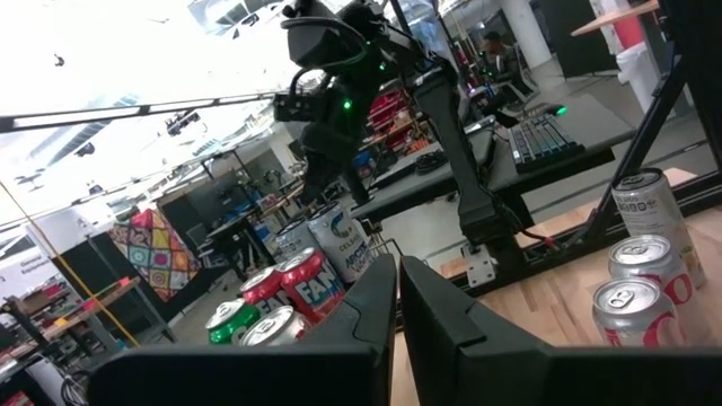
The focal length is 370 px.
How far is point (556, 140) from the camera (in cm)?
93.3
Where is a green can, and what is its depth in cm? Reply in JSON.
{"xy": [237, 315], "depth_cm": 41.8}
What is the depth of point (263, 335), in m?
0.311
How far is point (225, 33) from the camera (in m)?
4.191
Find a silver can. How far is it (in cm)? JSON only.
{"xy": [633, 309], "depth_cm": 31.9}
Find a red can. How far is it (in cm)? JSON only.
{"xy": [311, 283], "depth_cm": 46.1}
